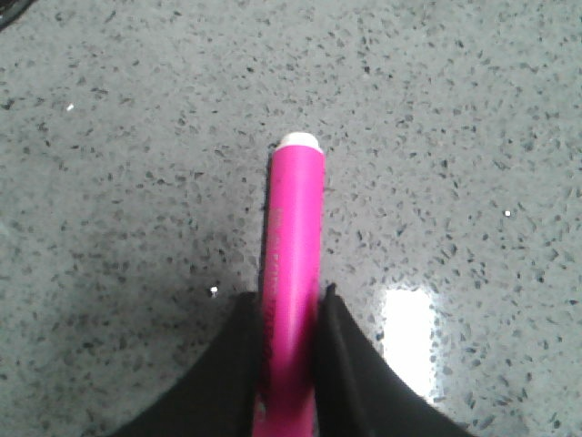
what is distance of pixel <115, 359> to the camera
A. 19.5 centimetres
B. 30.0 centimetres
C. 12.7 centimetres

C

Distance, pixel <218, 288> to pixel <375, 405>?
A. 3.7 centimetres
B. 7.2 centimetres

B

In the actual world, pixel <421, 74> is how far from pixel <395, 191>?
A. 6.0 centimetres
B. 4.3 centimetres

B

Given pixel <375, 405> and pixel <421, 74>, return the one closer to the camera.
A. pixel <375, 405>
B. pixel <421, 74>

A

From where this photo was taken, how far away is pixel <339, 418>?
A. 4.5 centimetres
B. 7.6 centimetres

B

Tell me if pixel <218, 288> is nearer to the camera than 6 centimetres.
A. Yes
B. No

B

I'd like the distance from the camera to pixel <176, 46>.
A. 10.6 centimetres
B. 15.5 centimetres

B

